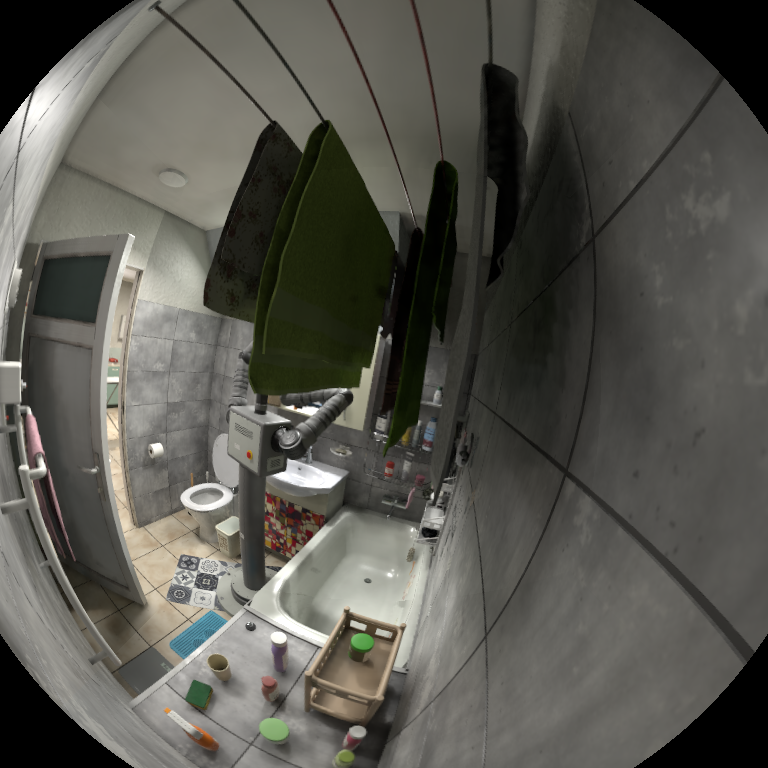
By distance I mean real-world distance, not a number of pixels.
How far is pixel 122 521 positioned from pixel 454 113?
3.29 metres

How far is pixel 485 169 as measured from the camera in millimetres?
243

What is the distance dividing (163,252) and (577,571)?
7.941ft

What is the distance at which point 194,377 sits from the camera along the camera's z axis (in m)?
2.00

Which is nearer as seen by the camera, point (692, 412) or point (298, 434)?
point (692, 412)

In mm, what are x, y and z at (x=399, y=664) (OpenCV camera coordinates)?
(56, 1015, 628)

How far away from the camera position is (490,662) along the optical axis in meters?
0.19

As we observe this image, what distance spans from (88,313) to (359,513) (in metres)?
1.99

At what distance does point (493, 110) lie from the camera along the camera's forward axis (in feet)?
1.10

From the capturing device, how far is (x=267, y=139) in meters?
0.40

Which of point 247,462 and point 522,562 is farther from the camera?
point 247,462

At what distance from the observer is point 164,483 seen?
5.690 feet

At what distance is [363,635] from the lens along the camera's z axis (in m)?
0.52

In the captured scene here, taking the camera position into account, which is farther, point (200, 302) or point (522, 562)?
point (200, 302)

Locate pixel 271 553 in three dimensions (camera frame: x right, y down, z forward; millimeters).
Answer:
(-917, 1381, 1827)

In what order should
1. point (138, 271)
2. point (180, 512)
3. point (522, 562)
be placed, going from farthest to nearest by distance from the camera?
point (180, 512)
point (138, 271)
point (522, 562)

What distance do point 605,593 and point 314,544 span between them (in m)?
1.53

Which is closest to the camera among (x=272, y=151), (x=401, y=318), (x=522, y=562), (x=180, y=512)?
(x=522, y=562)

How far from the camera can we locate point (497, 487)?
488mm

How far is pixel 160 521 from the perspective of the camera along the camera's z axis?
163.7 cm

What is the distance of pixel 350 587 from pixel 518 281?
1.83 m

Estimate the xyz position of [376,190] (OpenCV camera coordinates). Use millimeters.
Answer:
(-37, -960, 1138)

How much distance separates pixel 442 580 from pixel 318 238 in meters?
1.05
